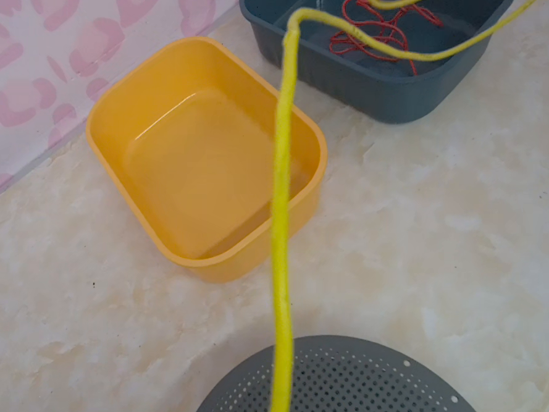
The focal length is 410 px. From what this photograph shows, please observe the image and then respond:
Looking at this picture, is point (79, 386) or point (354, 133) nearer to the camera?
point (79, 386)

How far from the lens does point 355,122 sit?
0.439m

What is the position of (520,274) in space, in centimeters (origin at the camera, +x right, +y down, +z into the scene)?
(18.6, 5.1, 33.7)

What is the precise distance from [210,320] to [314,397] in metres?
0.136

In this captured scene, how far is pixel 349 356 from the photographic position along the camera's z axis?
0.260 metres

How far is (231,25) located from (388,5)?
0.630ft

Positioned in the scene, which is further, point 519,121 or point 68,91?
point 68,91

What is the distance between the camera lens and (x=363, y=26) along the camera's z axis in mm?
499

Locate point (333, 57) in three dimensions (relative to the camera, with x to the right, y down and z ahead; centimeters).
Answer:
(4.9, -12.2, 39.4)

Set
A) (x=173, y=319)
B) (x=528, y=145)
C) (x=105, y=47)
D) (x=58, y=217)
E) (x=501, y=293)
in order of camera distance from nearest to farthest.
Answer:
(x=501, y=293) → (x=173, y=319) → (x=528, y=145) → (x=58, y=217) → (x=105, y=47)

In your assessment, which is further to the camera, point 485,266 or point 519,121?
point 519,121

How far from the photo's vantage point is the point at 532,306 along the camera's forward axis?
12.74 inches

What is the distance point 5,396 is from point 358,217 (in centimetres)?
36.5

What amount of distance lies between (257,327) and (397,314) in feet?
0.372

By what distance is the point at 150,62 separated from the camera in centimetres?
44.8

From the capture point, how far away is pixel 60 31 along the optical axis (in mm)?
474

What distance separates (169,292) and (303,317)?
0.421 ft

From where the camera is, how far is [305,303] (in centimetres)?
35.2

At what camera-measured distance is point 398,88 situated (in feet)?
1.223

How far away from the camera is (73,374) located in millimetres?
354

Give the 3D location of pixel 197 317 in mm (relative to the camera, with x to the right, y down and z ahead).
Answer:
(-71, 95, 363)

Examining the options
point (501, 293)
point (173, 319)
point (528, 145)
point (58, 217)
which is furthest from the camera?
point (58, 217)

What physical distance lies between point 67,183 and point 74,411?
24.9 cm
